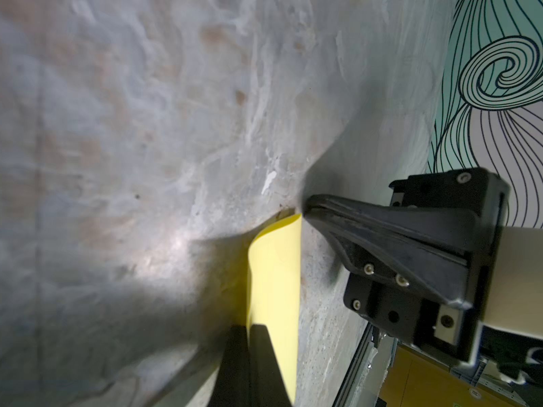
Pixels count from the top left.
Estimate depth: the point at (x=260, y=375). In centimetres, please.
6.7 centimetres.
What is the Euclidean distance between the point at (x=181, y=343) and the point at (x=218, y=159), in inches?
2.3 inches.
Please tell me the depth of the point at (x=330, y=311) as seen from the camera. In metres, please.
0.195 metres.
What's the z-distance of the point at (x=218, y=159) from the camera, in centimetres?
7.3 centimetres.
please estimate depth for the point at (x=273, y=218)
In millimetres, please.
104 millimetres.
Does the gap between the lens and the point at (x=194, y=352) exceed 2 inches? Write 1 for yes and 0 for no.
1
